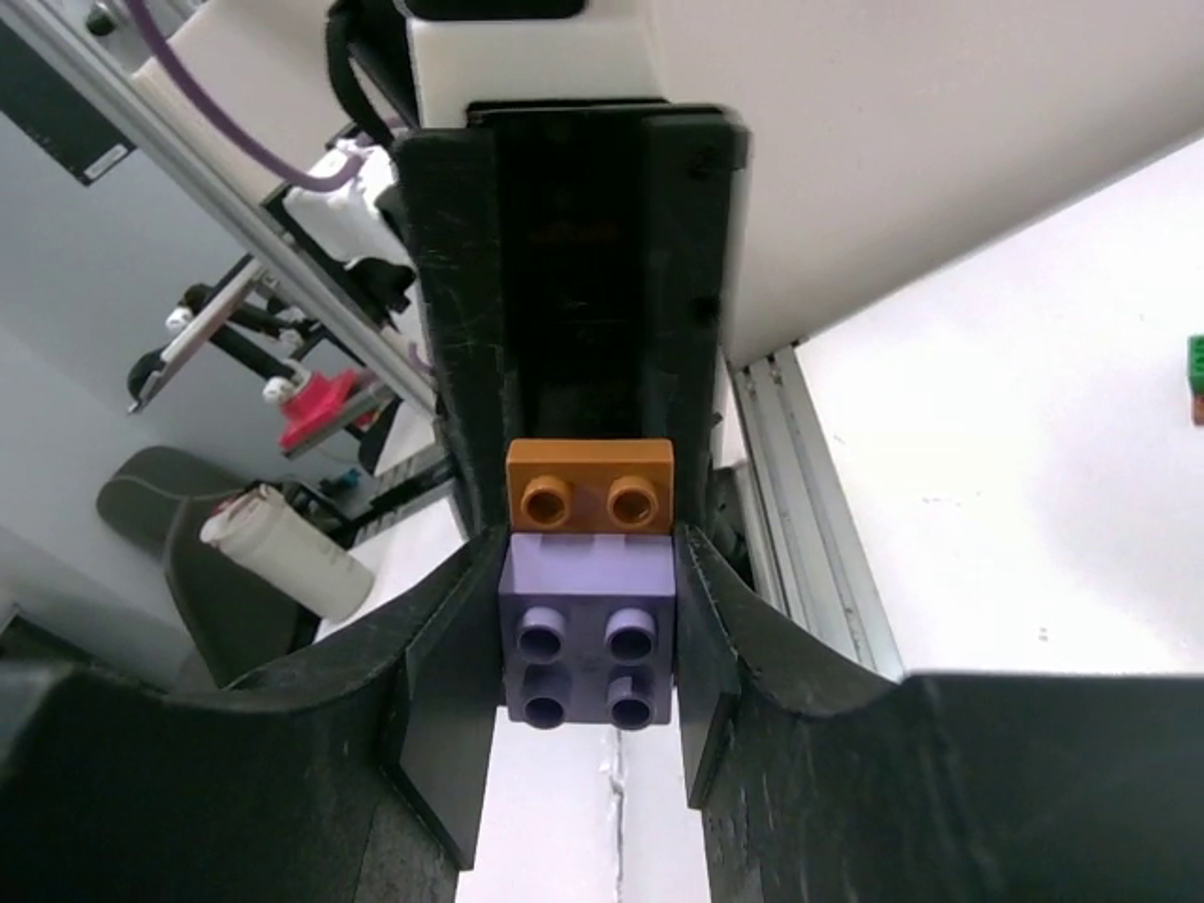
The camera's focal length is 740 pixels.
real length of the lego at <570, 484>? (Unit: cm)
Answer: It's about 3.1 cm long.
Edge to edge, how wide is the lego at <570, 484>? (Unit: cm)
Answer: 1.7 cm wide.
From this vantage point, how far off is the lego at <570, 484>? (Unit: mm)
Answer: I'd say 138 mm.
